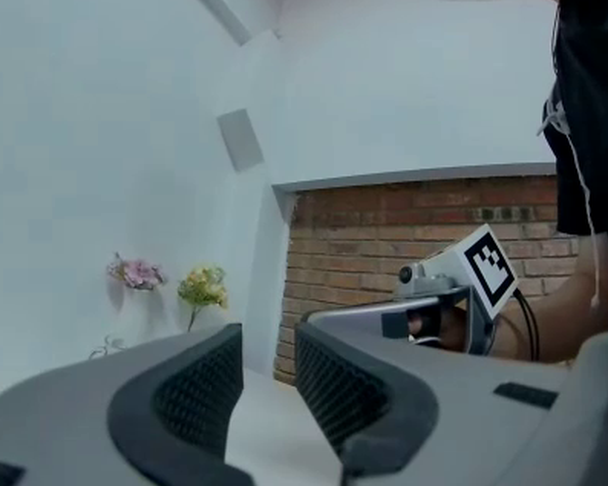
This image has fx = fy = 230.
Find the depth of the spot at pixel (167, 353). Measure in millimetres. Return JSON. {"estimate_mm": 76}
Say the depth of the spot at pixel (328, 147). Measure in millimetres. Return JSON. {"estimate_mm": 780}
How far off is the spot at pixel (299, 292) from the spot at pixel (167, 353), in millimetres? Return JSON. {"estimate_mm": 838}
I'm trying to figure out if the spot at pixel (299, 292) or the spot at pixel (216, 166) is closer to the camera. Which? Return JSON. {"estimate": "spot at pixel (216, 166)"}
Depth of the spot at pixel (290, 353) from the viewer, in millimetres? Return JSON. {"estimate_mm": 866}
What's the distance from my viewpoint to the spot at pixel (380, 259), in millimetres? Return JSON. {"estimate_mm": 803}
